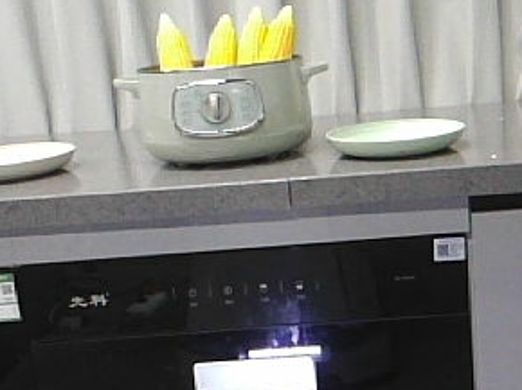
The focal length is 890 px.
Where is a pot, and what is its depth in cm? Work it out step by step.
Position in the image: (233, 110)
Endpoints: (140, 117), (308, 105)
Span in pixels = sqrt((308 - 140)^2 + (117 - 105)^2) = 168 px
Actual span ≈ 23.4 cm
Distance from the camera = focal length * actual span / span in pixels = 890 * 23.4 / 168 = 124.0 cm
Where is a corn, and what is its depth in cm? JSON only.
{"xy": [173, 45], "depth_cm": 132.0}
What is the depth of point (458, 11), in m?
1.68
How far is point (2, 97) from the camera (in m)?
1.73
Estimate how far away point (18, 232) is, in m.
1.15
